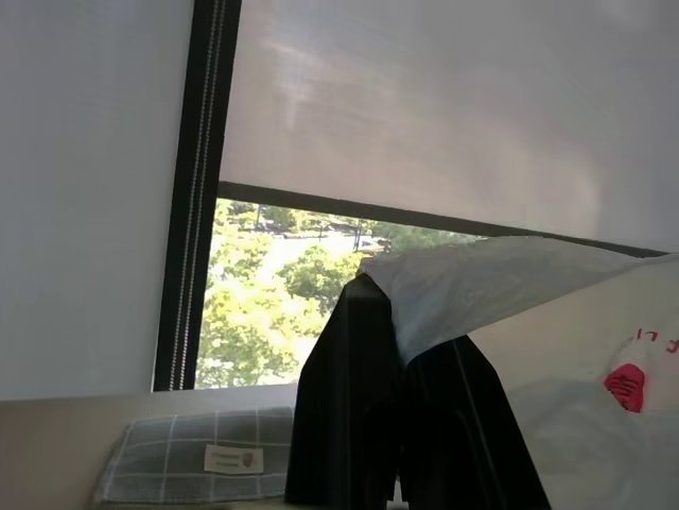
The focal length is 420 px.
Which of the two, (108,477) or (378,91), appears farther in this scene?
(378,91)

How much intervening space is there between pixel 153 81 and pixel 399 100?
437 millimetres

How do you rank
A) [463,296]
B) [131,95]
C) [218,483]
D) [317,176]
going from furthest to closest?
1. [317,176]
2. [131,95]
3. [218,483]
4. [463,296]

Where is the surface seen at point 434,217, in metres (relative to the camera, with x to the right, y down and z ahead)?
(0.201, -0.084, 0.879)

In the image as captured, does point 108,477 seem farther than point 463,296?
Yes

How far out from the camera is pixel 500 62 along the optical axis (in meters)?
0.849

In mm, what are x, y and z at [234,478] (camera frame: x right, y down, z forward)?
(-88, 188, 352)

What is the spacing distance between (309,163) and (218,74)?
214 millimetres

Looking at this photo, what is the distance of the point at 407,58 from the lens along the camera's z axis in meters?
0.778

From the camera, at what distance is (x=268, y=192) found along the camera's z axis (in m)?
0.736

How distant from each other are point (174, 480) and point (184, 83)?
1.661 ft

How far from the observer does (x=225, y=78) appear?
0.625 meters

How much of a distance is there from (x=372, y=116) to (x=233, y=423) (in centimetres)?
58.6

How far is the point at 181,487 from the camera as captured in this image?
34.2 cm

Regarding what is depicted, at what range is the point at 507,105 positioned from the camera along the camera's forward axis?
34.68 inches

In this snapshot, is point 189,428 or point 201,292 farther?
point 201,292

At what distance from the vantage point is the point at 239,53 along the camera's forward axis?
2.147 ft

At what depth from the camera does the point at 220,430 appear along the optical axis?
1.358 ft

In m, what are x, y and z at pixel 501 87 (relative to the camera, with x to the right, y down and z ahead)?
(0.339, -0.354, 0.864)

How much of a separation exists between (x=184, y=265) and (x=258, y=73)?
1.089 ft

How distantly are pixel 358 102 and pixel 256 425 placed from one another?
1.901 ft

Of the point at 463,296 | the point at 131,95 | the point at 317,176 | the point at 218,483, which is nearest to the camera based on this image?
the point at 463,296

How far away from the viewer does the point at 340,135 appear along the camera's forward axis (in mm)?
766
